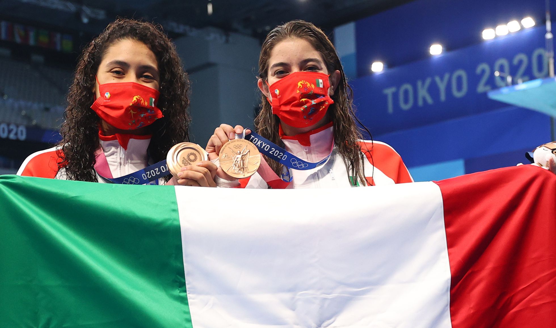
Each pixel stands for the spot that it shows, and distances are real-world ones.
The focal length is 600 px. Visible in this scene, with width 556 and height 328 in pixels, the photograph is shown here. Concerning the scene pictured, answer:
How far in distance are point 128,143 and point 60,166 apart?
25 centimetres

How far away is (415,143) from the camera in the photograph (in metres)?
8.51

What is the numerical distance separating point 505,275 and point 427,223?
244 mm

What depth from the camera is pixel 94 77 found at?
2268 mm

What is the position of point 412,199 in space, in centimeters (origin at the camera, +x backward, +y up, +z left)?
(-170, -10, -38)

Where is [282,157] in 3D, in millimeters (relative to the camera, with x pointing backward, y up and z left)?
(-2061, 23, -15)

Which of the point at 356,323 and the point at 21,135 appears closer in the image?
the point at 356,323

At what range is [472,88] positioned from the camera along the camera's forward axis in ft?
26.0

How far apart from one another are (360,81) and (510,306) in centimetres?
789

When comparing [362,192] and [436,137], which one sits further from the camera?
[436,137]

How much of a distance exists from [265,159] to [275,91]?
243 millimetres

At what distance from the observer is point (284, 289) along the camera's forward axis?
1.58 meters

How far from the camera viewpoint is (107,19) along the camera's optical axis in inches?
353

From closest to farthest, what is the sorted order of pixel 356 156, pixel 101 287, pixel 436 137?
pixel 101 287 → pixel 356 156 → pixel 436 137

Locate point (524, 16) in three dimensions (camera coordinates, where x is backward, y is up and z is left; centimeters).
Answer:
(-758, 185, -309)

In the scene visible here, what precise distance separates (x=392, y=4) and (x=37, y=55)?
5.42m

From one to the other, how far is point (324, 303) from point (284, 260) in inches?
6.1

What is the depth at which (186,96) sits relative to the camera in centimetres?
244

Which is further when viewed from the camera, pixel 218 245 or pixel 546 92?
pixel 546 92

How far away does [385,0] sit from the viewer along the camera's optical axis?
30.3ft

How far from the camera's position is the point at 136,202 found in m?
1.60

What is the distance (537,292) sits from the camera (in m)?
1.58

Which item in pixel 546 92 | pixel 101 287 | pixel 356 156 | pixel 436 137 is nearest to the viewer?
pixel 101 287
